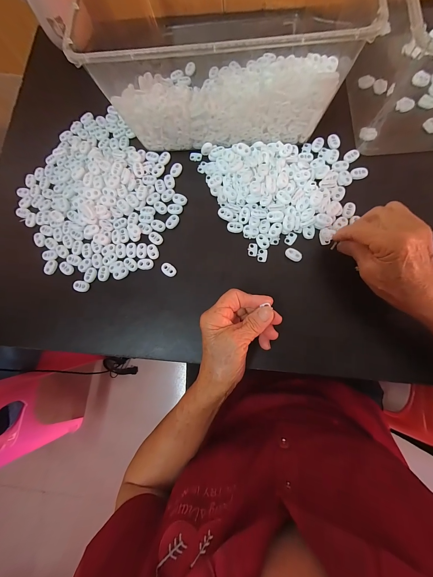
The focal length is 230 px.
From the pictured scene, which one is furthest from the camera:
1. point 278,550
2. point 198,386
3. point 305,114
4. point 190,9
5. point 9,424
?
point 9,424

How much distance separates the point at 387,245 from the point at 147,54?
29.1 centimetres

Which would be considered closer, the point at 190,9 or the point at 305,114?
the point at 305,114

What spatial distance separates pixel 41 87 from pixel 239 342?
63.0 cm

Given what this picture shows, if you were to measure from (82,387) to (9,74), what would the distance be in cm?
118.5

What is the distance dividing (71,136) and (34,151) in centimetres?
15.7

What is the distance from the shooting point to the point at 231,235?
32.4cm

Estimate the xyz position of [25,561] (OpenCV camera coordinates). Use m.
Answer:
(-0.987, 1.416, 1.188)

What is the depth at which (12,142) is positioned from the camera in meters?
0.42

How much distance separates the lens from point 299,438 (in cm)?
25.4

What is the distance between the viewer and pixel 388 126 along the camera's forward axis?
0.33 meters

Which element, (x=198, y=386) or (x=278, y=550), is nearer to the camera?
(x=278, y=550)

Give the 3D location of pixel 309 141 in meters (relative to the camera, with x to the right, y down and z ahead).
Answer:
(0.139, -0.220, 0.342)

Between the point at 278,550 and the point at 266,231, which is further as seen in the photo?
the point at 266,231

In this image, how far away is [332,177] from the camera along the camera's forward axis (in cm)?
32.0

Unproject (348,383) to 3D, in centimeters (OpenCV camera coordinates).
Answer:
(23.3, 16.7, 40.6)

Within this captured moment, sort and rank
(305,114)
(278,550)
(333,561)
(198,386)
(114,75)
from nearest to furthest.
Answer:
(333,561)
(278,550)
(198,386)
(305,114)
(114,75)

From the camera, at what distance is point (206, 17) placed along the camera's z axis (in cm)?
41.2

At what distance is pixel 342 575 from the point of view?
14.0 cm

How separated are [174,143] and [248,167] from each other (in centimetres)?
11.8

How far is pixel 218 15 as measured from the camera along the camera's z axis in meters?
0.41

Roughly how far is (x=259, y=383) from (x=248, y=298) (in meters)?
0.18

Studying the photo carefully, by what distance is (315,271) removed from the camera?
320mm
